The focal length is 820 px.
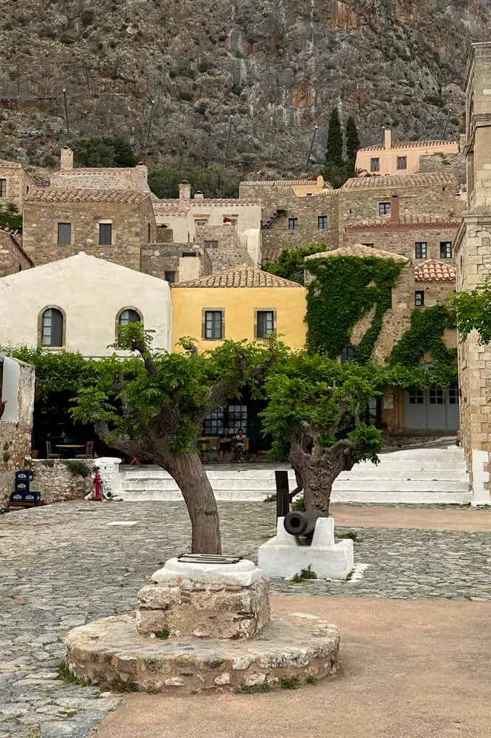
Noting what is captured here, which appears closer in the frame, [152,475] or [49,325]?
[152,475]

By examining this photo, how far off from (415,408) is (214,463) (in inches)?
343

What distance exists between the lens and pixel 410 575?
11.3 meters

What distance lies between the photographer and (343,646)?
737 centimetres

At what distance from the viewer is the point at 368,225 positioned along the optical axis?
43855 millimetres

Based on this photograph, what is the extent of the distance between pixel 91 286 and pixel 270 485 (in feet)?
41.5

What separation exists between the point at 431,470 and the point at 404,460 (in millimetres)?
943

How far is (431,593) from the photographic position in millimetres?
9997

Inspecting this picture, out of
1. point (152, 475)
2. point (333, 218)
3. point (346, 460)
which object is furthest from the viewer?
point (333, 218)

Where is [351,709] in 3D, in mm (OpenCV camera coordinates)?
(710, 2240, 5527)

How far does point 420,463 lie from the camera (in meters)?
24.4

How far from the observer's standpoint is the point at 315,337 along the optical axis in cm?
3251

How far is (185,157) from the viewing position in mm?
76634

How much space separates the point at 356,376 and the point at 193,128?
227ft

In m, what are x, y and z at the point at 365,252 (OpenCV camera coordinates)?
(4.98, -4.81, 33.56)

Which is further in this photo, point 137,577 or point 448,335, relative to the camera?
point 448,335

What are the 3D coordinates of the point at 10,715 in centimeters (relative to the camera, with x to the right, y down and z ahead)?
(-148, 219, 551)

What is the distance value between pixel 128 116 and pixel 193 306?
5161cm

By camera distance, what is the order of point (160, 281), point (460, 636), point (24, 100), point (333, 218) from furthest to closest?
point (24, 100), point (333, 218), point (160, 281), point (460, 636)

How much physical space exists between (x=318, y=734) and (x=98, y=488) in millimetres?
18859

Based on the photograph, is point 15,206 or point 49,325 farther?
point 15,206

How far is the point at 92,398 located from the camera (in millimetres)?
10379

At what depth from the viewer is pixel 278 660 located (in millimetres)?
5977
